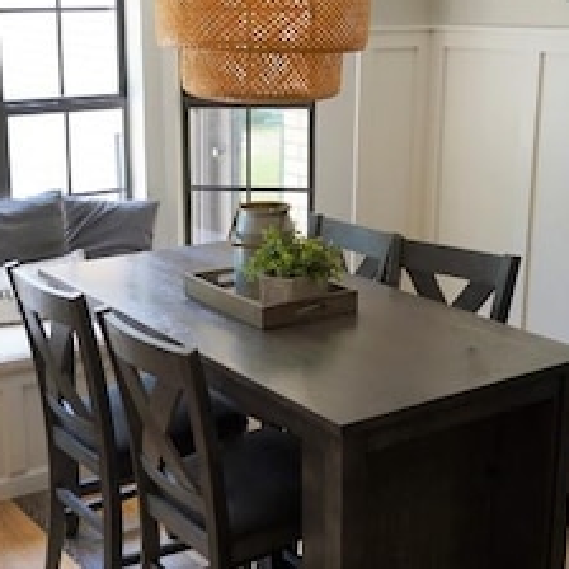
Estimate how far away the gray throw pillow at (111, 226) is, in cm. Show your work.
Endpoints: (65, 216), (157, 220)
Physical size ≈ 36.6 cm
Size in pixels = √((157 − 65)² + (220 − 216)²) = 92 px
Focal length ≈ 1040 px
Depth = focal length × physical size ÷ size in pixels = 1040 × 36.6 ÷ 92 = 413.7 cm
